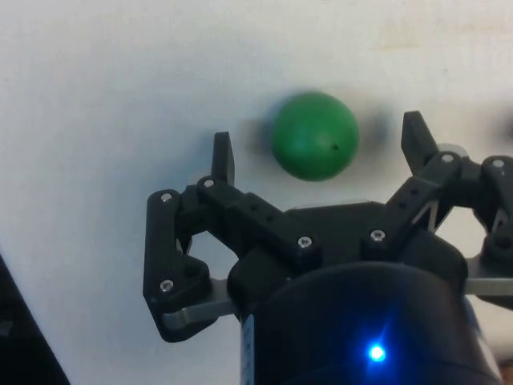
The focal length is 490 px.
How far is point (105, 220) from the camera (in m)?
0.30
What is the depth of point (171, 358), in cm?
37.6
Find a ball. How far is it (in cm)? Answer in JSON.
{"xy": [313, 136], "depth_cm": 22.5}
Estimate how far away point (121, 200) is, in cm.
29.4
